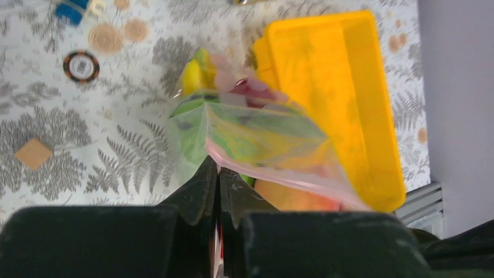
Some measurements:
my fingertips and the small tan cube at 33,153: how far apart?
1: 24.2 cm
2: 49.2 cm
1
